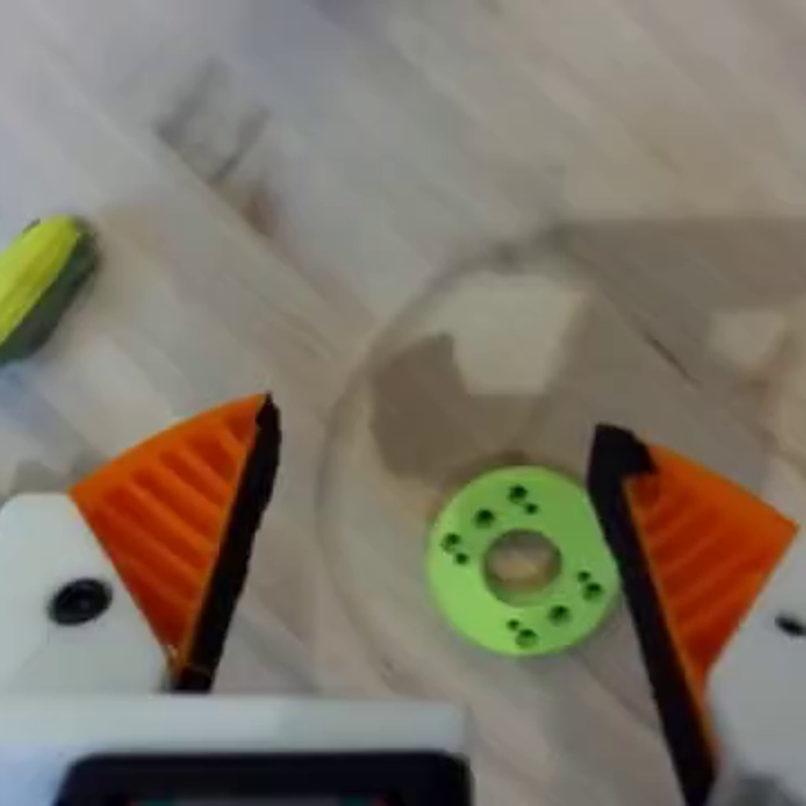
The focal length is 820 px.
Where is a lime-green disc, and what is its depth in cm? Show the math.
Pixel: (518, 502)
Edge pixels: (483, 476), (553, 653)
Size in pixels = sqrt((553 - 483)^2 + (653 - 476)^2) = 190 px
Real size: about 9.0 cm
Depth = focal length * real size / size in pixels = 820 * 9.0 / 190 = 38.8 cm
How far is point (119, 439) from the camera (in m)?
0.415
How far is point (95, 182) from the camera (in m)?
0.398
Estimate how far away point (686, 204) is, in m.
0.365
